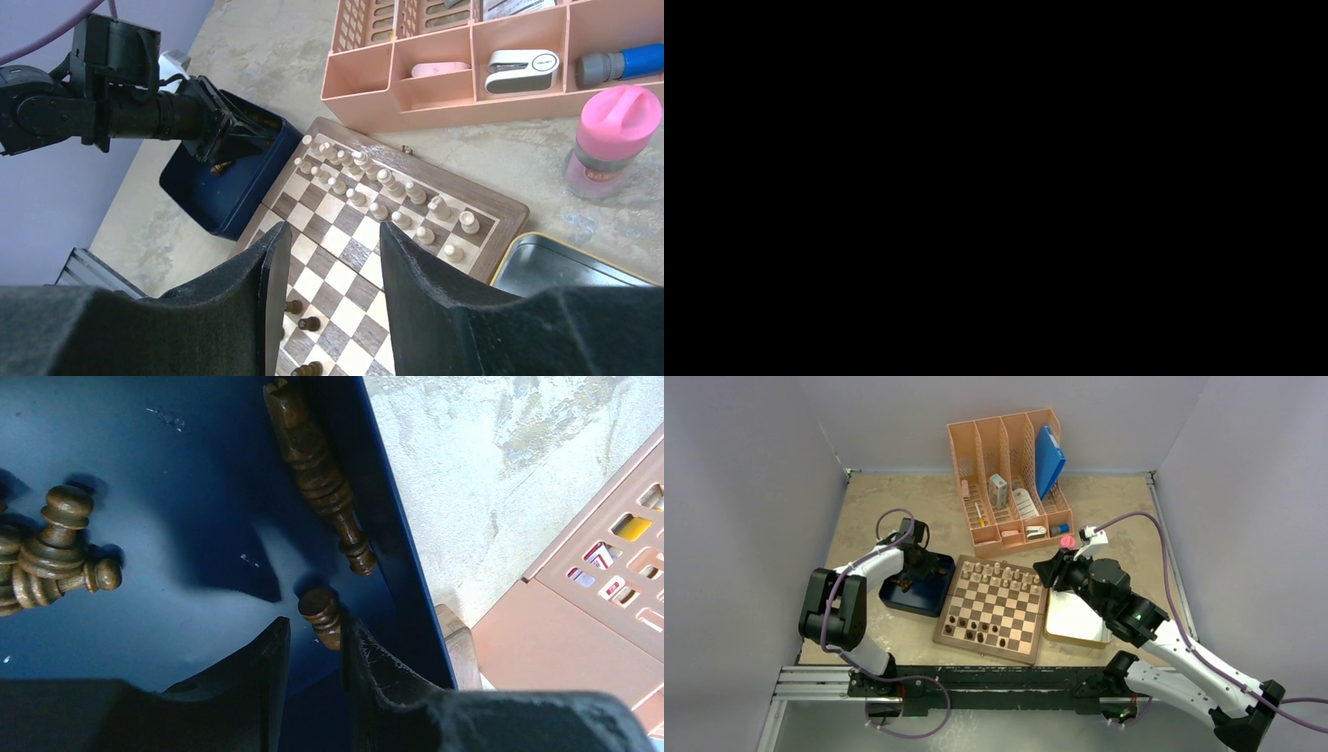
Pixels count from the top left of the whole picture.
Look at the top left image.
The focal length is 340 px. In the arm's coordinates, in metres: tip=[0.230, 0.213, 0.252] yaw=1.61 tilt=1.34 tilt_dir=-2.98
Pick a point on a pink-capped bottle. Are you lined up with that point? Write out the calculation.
Pink-capped bottle: at (607, 141)
Where the gripper would land, going straight down: (447, 292)
Gap right in the image ≈ 0.137 m
Gap up in the image ≈ 0.073 m
Image right, in the arm's axes = (cos(yaw), sin(yaw)) = (cos(1.61), sin(1.61)) = (-0.039, 0.999)
Image up, in the arm's axes = (-sin(yaw), cos(yaw)) = (-0.999, -0.039)
Move = gap right × image right + gap up × image up = 0.137 × (-0.039, 0.999) + 0.073 × (-0.999, -0.039) = (-0.078, 0.134) m
New position = tip + move = (0.230, 0.213) + (-0.078, 0.134) = (0.152, 0.347) m
Distance to move = √((-0.078)² + 0.134²) = 0.155 m
Lined up (within 0.02 m)? 0.155 ≥ 0.02, so no
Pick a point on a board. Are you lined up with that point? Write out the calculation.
Board: at (501, 207)
Where the gripper would land, going straight down: (447, 292)
Gap right in the image ≈ 0.066 m
Gap up in the image ≈ 0.071 m
Image right, in the arm's axes = (cos(yaw), sin(yaw)) = (cos(1.61), sin(1.61)) = (-0.039, 0.999)
Image up, in the arm's axes = (-sin(yaw), cos(yaw)) = (-0.999, -0.039)
Move = gap right × image right + gap up × image up = 0.066 × (-0.039, 0.999) + 0.071 × (-0.999, -0.039) = (-0.074, 0.063) m
New position = tip + move = (0.230, 0.213) + (-0.074, 0.063) = (0.156, 0.276) m
Distance to move = √((-0.074)² + 0.063²) = 0.097 m
Lined up (within 0.02 m)? 0.097 ≥ 0.02, so no
